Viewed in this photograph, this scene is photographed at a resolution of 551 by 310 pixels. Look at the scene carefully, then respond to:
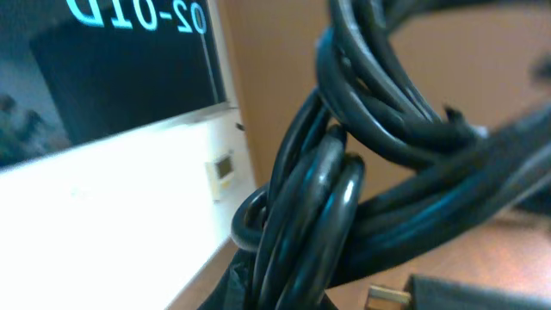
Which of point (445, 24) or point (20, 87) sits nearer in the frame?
point (20, 87)

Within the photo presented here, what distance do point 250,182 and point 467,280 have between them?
0.666 meters

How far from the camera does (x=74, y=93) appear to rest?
0.519 m

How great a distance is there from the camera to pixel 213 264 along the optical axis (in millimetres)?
754

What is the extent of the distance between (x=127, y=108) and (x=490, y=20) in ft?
2.739

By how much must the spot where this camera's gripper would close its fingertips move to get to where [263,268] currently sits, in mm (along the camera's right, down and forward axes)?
(-2, -5, -25)

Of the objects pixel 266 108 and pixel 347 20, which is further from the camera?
pixel 266 108

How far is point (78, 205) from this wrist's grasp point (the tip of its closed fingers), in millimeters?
510

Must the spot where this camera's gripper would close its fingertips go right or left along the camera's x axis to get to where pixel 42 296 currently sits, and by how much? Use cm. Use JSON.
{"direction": "left", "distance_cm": 35.5}

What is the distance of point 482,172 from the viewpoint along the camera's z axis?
0.203ft

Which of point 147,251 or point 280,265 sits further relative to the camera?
point 147,251

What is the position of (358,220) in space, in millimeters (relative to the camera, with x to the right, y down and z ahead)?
(22, 17, 74)

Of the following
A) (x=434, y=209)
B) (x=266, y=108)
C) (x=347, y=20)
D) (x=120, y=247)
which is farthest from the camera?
(x=266, y=108)

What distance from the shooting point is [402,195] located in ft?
0.234

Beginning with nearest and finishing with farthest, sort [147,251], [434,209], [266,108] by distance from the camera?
[434,209]
[147,251]
[266,108]

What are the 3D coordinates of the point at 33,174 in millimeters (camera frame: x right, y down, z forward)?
(-382, 29, 435)

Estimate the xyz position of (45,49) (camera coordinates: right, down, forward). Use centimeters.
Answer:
(-40.1, -18.4, 48.0)

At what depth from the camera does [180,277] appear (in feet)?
2.232

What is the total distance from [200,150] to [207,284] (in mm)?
343

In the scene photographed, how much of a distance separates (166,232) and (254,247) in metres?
0.635

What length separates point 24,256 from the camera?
1.329 feet

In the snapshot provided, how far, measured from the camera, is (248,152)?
0.990 meters

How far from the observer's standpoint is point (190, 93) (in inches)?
31.75

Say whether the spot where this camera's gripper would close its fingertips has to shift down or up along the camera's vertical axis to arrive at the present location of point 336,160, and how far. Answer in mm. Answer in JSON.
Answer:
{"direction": "up", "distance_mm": 32}

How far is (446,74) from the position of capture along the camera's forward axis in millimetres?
689

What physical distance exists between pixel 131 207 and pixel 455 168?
0.613 metres

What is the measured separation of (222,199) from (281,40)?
50.3 cm
